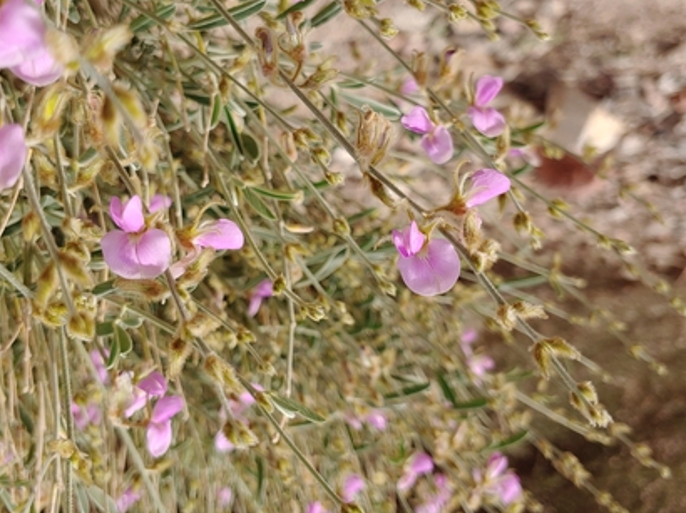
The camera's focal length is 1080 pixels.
Question: Tell me the distance between the camera and the green leaf at pixel (233,12).
(A) 0.552 meters
(B) 0.163 meters
(C) 0.367 meters
(D) 0.245 meters
Answer: (B)

